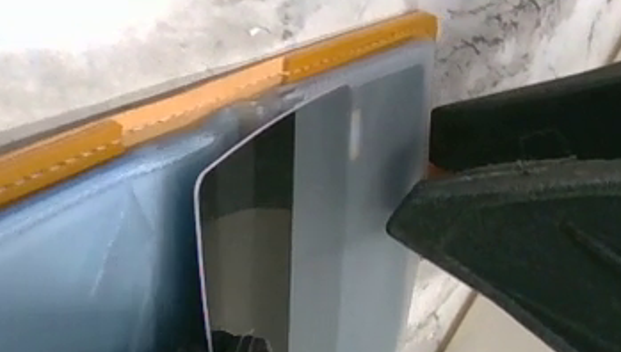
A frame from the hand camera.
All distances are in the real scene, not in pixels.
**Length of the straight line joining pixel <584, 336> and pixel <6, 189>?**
I get 12 centimetres.

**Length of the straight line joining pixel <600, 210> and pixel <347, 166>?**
I get 5 centimetres.

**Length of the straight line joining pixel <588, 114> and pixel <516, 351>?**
I get 10 centimetres.

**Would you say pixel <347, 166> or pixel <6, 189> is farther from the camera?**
Pixel <347, 166>, it's more distant.

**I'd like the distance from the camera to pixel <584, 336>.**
Maybe 16 centimetres.

